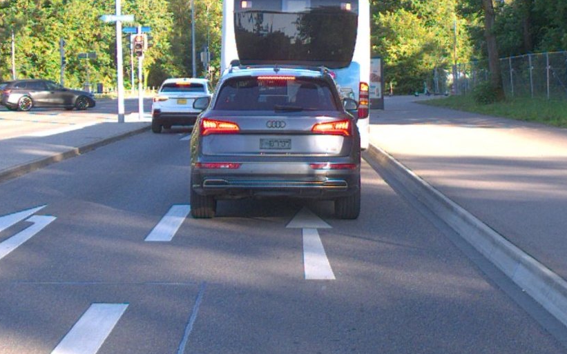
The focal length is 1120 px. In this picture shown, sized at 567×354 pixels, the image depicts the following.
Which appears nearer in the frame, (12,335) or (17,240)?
(12,335)

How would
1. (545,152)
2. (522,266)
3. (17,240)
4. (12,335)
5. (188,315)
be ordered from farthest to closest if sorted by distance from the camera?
(545,152), (17,240), (522,266), (188,315), (12,335)

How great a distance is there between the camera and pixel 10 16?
7353cm

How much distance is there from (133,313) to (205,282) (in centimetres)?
119

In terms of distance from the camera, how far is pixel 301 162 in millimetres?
11574

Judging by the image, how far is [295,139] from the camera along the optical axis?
11678mm

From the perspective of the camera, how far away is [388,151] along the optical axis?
68.1 ft

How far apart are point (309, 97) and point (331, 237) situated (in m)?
1.61

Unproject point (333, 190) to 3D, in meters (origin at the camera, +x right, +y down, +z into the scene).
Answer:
(0.52, 0.13, 11.62)

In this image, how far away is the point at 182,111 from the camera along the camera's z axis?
3194 centimetres

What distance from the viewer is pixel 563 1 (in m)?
44.0

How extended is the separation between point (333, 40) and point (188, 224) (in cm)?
748

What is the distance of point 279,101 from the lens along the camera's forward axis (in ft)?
38.6

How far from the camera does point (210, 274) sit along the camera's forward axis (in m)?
8.88

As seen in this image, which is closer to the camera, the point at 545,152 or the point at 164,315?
the point at 164,315

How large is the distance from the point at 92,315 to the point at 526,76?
44.2 metres

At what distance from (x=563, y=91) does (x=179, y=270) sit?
34.2m

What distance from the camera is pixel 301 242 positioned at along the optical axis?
34.7 feet

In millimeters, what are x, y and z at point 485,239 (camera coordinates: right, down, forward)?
(1878, 547, 10424)

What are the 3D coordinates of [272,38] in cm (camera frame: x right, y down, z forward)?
(-19, -220, 1855)

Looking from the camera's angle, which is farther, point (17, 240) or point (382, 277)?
point (17, 240)

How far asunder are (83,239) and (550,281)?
15.1 feet

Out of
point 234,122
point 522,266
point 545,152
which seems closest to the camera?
point 522,266
